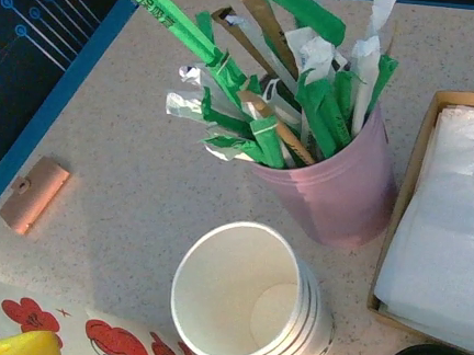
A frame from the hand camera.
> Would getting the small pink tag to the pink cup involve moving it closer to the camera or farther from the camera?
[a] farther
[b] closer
b
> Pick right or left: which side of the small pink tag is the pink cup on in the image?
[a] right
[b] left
a
